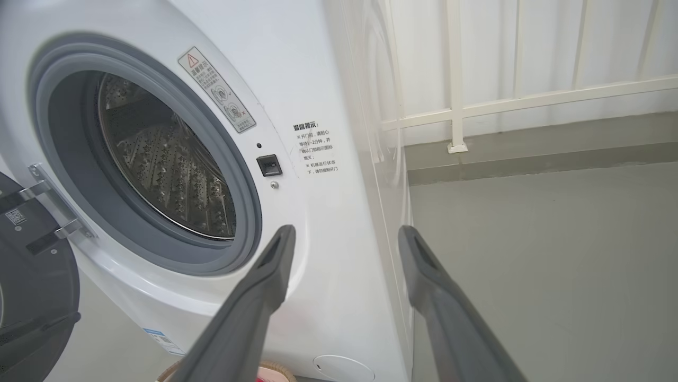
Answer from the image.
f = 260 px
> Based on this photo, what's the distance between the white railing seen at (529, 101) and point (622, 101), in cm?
Around 37 cm, point to point.
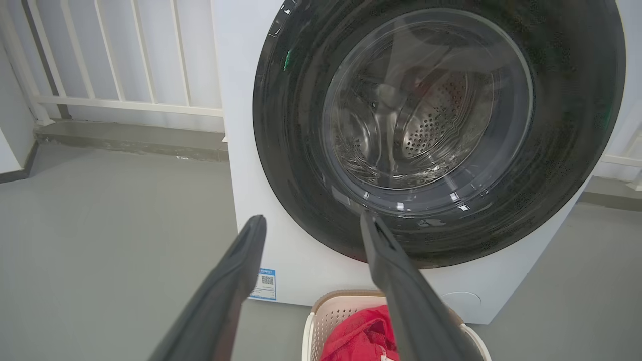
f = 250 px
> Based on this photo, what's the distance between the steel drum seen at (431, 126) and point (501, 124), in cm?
Around 9 cm, point to point.
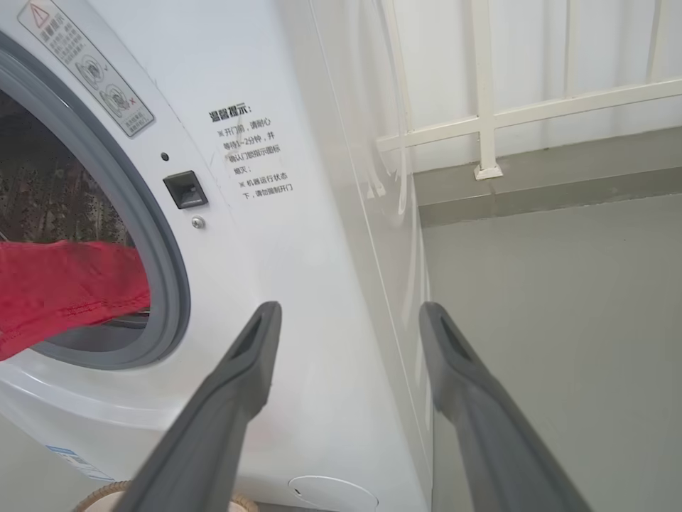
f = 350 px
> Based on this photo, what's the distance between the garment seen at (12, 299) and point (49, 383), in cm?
Around 22 cm, point to point.
